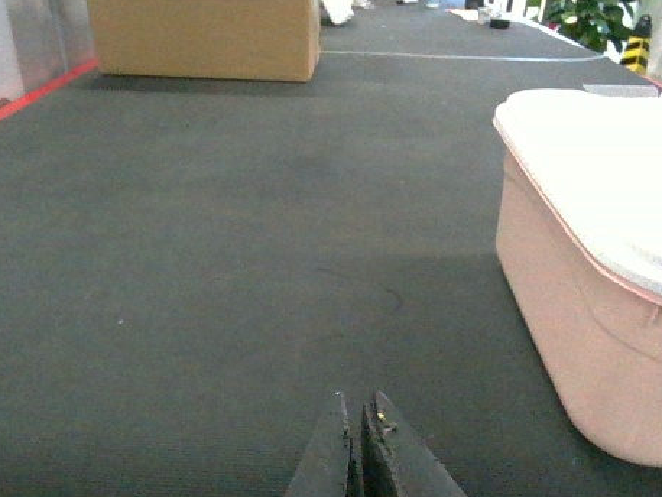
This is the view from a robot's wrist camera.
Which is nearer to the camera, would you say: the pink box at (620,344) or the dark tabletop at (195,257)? the pink box
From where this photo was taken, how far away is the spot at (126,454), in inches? 14.3in
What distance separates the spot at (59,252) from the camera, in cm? 58.0cm
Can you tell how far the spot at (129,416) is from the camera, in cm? 38.5cm
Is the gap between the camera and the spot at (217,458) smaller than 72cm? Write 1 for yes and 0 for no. 1
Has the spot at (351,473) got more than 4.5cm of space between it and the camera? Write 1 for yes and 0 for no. 1
